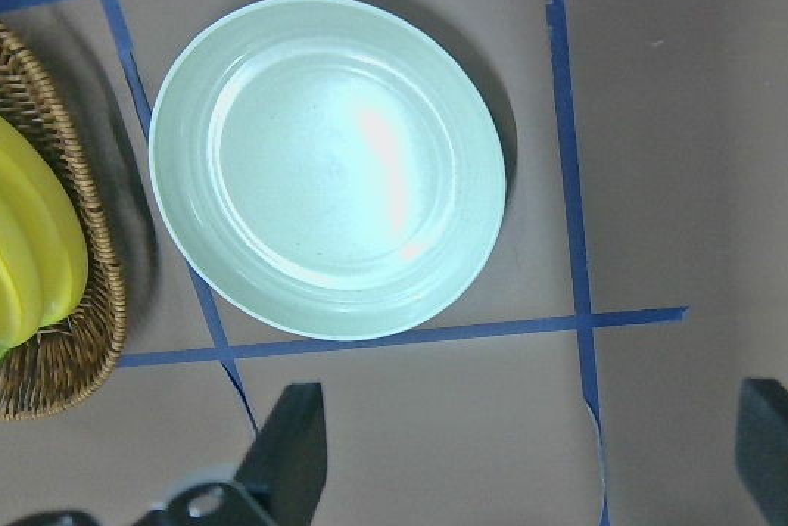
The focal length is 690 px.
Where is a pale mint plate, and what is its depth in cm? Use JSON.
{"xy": [329, 164], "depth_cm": 39.1}
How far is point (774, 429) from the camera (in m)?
0.126
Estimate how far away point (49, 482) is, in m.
0.518
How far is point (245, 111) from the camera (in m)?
0.381
